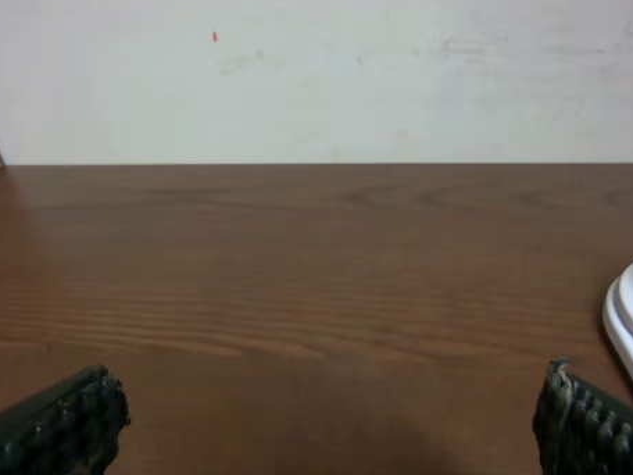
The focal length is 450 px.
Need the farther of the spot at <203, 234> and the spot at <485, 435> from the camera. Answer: the spot at <203, 234>
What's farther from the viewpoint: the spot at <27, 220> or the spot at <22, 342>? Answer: the spot at <27, 220>
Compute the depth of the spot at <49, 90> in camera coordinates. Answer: 60 cm
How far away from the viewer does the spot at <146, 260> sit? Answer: 43 cm
